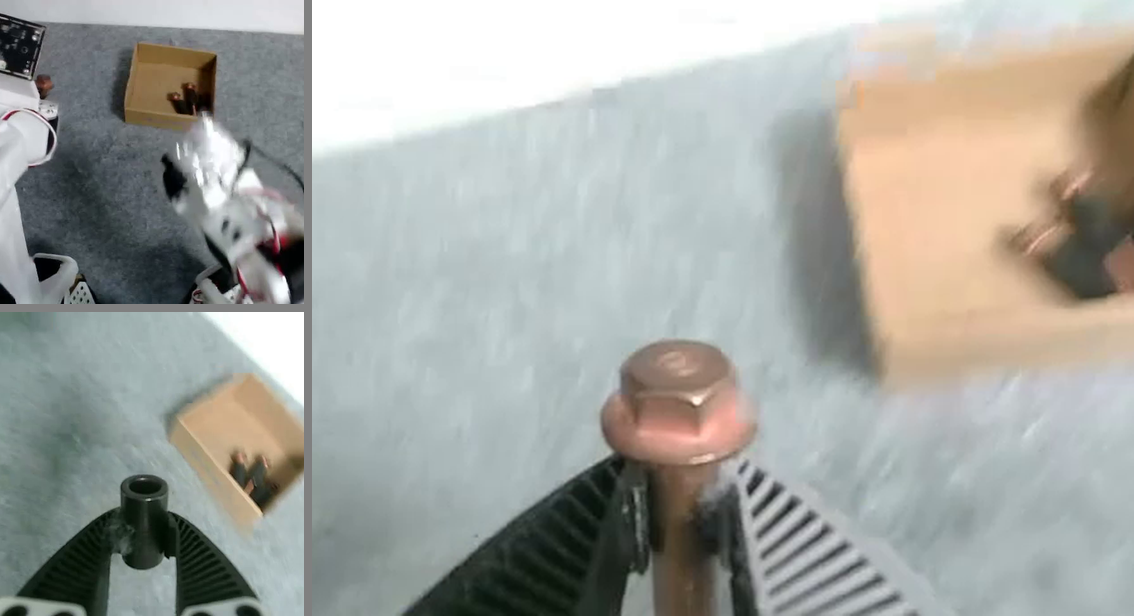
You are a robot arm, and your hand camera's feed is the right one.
What's the distance from my viewpoint to the copper bolt at column 679, row 420?
11.5 centimeters.
What's the distance from my viewpoint to point column 698, row 506?
12.1 centimeters.
What's the distance from my viewpoint to point column 329, row 377?
43.4 centimeters.
What's the distance from my viewpoint to point column 1123, row 150?
43.1 centimeters.
What's the distance from my viewpoint to point column 1030, row 160?
43.8 centimeters.
What's the distance from my viewpoint to point column 748, row 243?
44.0 centimeters.
From where this photo was taken, how far away is point column 569, row 334?
42.7 centimeters.
